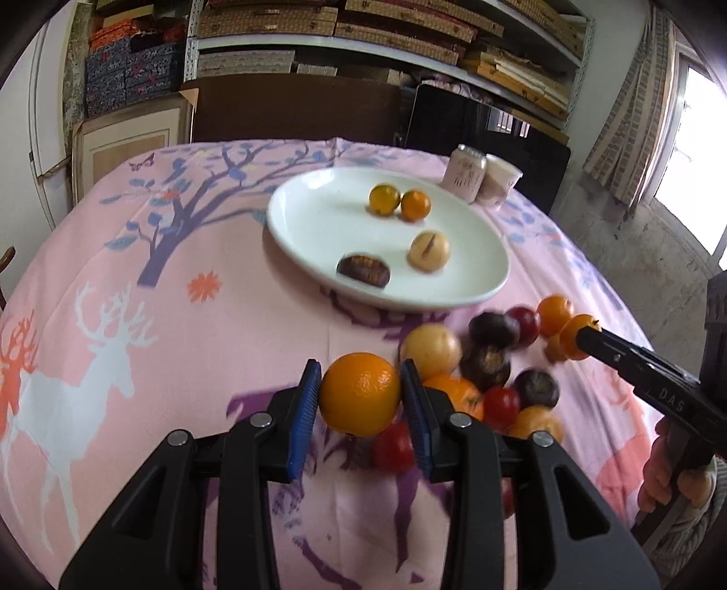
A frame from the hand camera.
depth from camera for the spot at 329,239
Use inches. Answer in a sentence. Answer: From where the picture was taken, the spot at 329,239 is about 10.8 inches away.
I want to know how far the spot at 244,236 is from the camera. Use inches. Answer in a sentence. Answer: Looking through the camera, the spot at 244,236 is about 10.1 inches away.
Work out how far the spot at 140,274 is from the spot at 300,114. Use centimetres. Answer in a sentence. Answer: The real-world distance between the spot at 140,274 and the spot at 300,114 is approximately 99.0 centimetres.
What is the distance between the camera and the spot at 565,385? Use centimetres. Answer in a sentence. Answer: From the viewpoint of this photo, the spot at 565,385 is 20.3 centimetres away.
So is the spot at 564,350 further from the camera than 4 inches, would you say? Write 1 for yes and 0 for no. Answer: 1
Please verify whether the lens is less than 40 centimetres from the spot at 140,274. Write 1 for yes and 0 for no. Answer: 1
